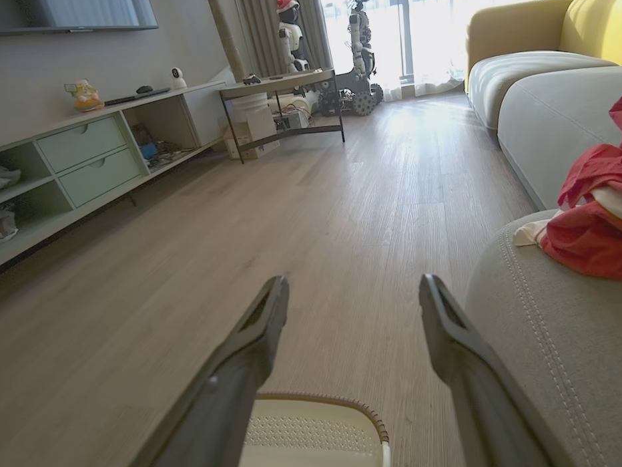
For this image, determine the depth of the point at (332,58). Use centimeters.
The point at (332,58) sits about 356.2 cm away.
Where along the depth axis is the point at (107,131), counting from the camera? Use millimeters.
Maybe 1674 mm.
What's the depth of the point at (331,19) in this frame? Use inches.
136.0 in.
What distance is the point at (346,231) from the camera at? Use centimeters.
123.4 cm.
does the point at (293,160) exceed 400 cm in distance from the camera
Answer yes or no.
no
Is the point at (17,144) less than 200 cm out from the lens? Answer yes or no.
yes
